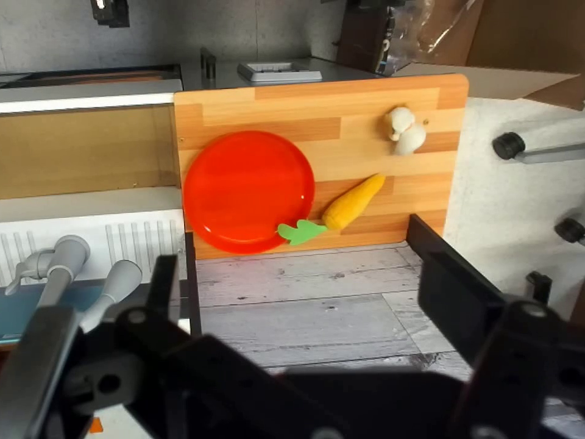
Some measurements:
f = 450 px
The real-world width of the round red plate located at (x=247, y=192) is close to seven inches.
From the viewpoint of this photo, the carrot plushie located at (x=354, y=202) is twenty-five inches away.
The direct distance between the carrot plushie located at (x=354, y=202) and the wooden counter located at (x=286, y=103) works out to seven inches.
